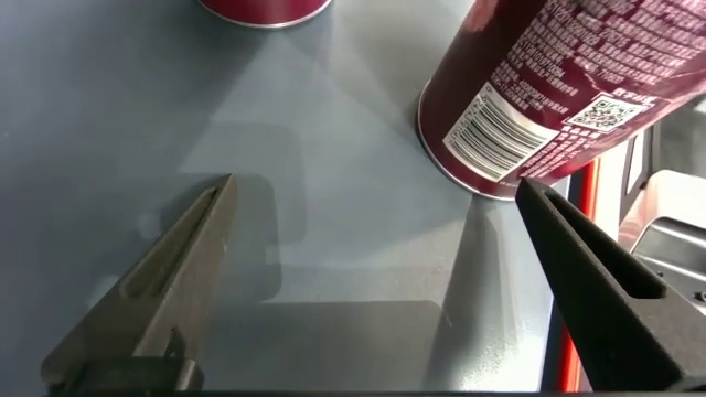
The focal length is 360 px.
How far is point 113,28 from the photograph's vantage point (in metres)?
0.147

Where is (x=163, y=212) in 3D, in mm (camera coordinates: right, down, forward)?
(-64, 2, 123)

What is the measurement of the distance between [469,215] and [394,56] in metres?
0.077

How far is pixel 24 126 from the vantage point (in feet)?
0.419

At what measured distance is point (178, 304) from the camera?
0.269 ft

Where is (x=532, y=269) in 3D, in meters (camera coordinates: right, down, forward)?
(0.065, 0.023, 0.130)

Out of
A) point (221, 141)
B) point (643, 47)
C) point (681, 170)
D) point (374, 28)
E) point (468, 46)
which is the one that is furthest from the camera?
point (681, 170)

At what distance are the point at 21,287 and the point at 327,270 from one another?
93 mm

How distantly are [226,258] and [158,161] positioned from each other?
44 mm

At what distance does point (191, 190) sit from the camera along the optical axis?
126 millimetres

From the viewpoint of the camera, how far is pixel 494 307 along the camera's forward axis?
12.3 cm

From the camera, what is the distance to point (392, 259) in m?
0.125

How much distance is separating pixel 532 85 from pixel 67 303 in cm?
14.6

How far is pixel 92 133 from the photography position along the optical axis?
5.10 inches

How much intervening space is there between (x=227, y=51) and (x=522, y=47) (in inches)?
4.51

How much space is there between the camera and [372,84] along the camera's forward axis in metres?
0.152

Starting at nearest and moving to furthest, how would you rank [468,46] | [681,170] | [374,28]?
[468,46]
[374,28]
[681,170]

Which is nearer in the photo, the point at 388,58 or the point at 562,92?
the point at 562,92

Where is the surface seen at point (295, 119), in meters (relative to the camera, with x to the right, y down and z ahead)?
(-0.022, -0.034, 0.141)

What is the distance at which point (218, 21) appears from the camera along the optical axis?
15.5 centimetres

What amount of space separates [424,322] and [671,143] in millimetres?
370

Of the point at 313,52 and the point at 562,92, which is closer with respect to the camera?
the point at 562,92

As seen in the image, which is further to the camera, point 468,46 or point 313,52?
point 313,52
